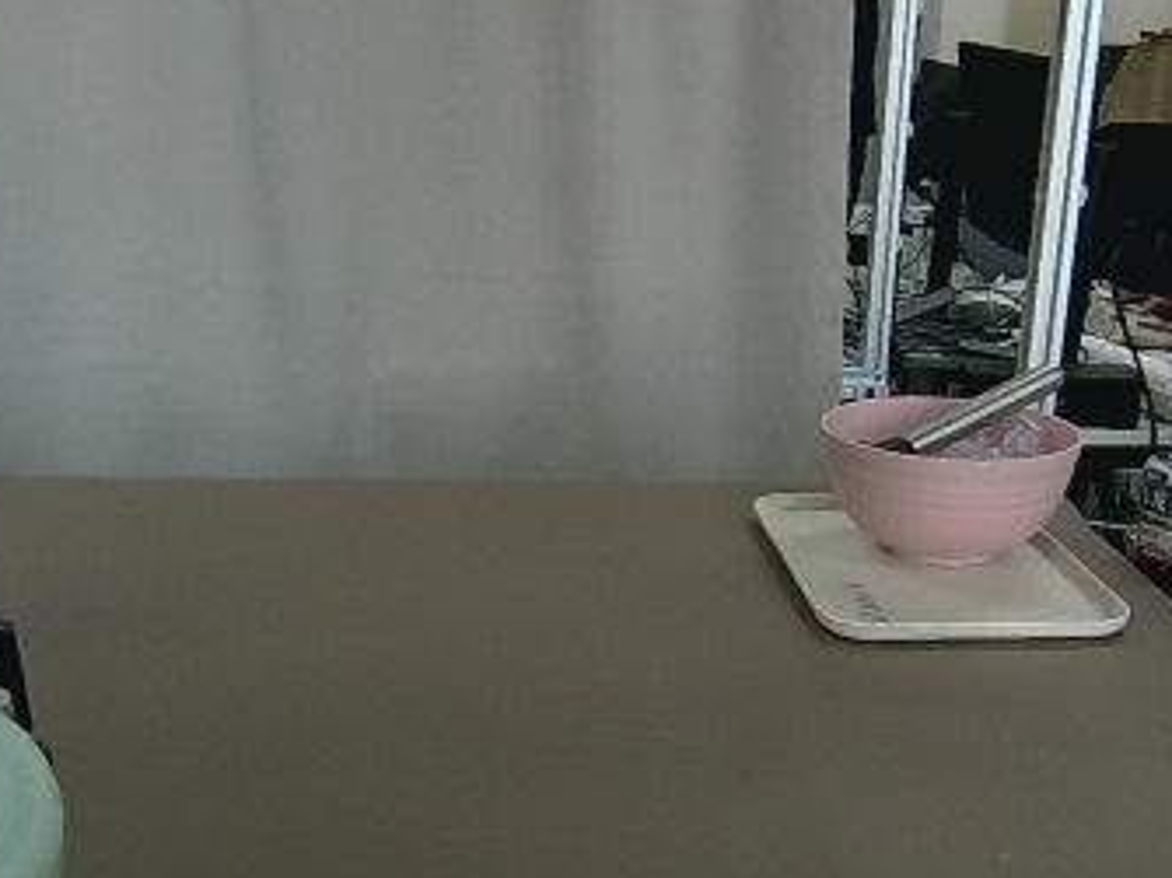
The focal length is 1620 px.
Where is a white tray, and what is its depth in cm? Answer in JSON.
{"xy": [1037, 592], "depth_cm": 116.3}
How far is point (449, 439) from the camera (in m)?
1.994
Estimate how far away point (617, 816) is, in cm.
83.6
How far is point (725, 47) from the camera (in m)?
1.903
